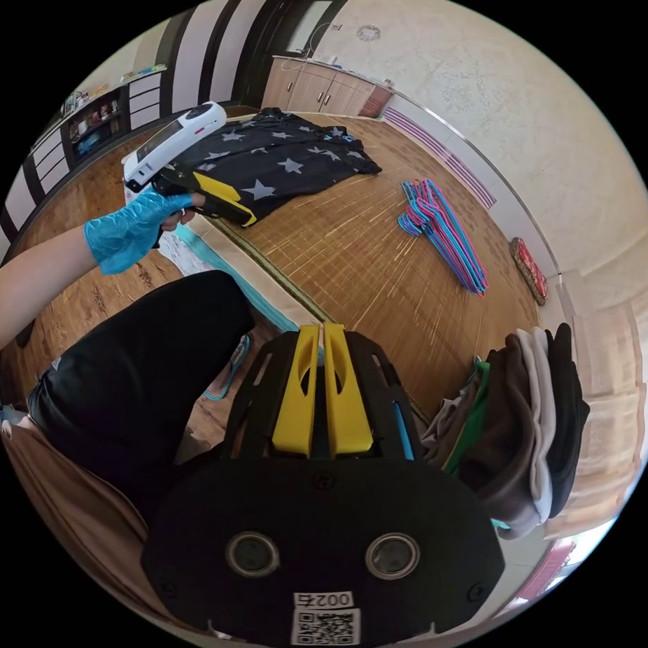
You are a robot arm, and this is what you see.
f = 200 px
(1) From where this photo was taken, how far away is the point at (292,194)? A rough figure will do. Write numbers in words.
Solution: Fifty-nine centimetres
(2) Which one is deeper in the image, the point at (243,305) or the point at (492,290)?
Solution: The point at (492,290)
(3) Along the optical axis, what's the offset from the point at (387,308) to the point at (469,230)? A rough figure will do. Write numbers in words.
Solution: Sixty-five centimetres
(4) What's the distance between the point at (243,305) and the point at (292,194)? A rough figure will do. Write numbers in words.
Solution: Forty-four centimetres
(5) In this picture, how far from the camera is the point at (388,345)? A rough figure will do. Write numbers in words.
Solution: Fifty-five centimetres
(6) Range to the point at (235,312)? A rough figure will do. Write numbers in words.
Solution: Forty-one centimetres
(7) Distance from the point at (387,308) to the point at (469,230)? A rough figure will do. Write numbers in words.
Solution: One hundred thirty-eight centimetres
